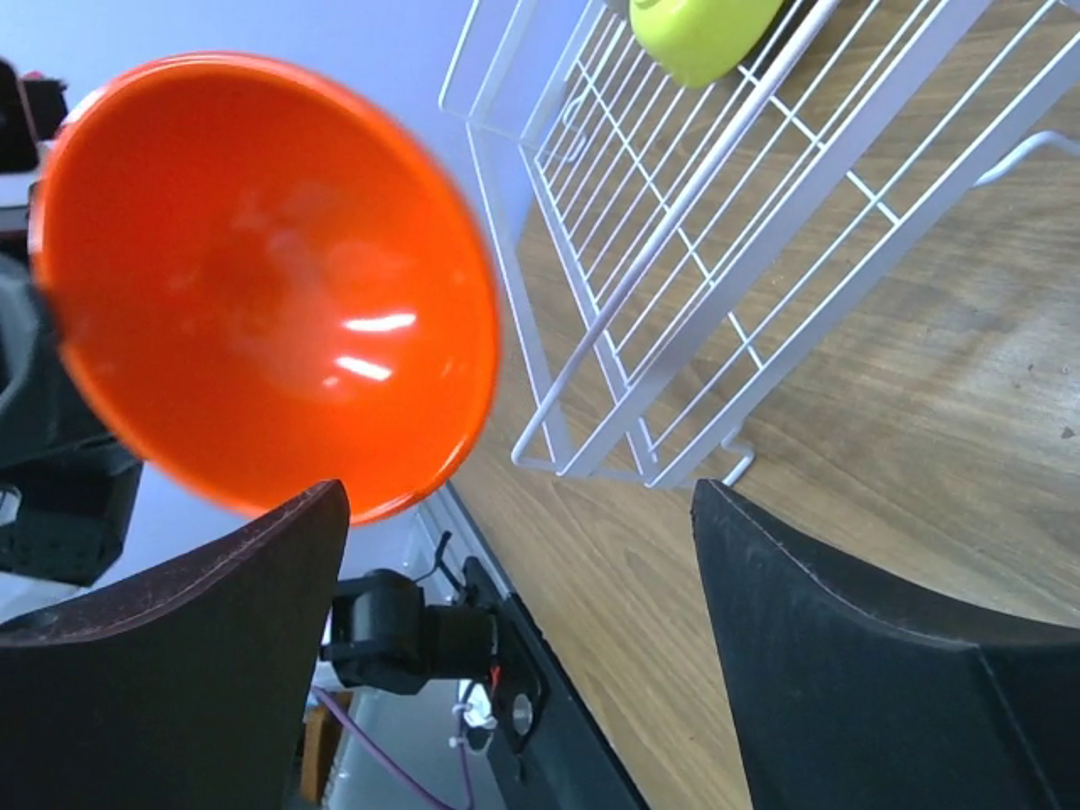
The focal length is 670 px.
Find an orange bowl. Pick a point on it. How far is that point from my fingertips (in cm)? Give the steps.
Where the fingertips would meet: pixel (517, 496), depth: about 14.9 cm
Orange bowl: pixel (264, 274), depth: about 18.3 cm
Forward = object depth - fingertip depth = 18.3 - 14.9 = 3.4 cm
Right of the fingertips: about -7.2 cm
Down from the fingertips: about -5.7 cm
Total distance = sqrt(forward^2 + right^2 + down^2) = sqrt(3.4^2 + (-7.2)^2 + (-5.7)^2) = 9.8 cm
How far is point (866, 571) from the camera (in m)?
0.091
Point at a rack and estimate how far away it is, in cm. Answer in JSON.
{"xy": [763, 169], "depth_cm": 40.3}
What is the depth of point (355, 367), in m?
0.187
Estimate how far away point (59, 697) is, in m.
0.061
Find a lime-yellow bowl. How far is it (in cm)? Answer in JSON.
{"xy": [699, 37], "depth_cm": 36.1}
